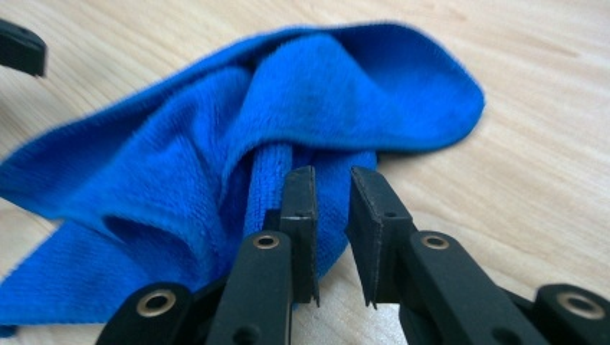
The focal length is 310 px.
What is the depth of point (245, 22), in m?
0.236
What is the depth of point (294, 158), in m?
0.125
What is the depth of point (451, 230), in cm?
13.6
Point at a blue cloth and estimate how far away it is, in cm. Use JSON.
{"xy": [157, 174], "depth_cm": 10.5}
